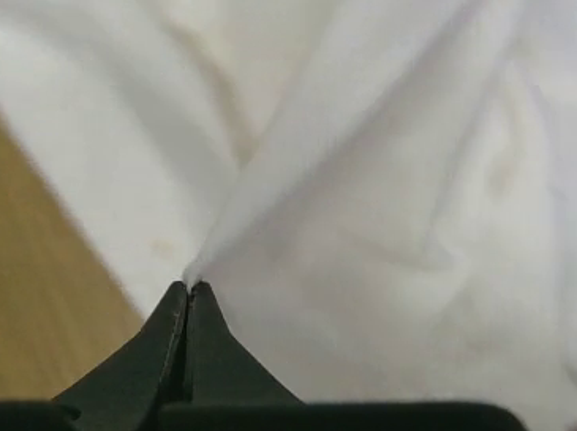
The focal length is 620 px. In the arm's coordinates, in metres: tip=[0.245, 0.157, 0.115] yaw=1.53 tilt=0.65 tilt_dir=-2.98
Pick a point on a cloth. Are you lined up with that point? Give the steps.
Cloth: at (356, 78)
Spot straight below the gripper: (232, 212)
Gap right in the image: about 0.044 m
Gap up in the image: about 0.049 m
Image right, in the arm's axes = (cos(yaw), sin(yaw)) = (cos(1.53), sin(1.53)) = (0.041, 0.999)
Image up, in the arm's axes = (-sin(yaw), cos(yaw)) = (-0.999, 0.041)
Move = gap right * image right + gap up * image up = 0.044 * (0.041, 0.999) + 0.049 * (-0.999, 0.041) = (-0.047, 0.046) m
New position = tip + move = (0.245, 0.157) + (-0.047, 0.046) = (0.198, 0.203) m
Distance to move = sqrt((-0.047)^2 + 0.046^2) = 0.066 m
Lined up (within 0.02 m)? 0.066 >= 0.02, so no
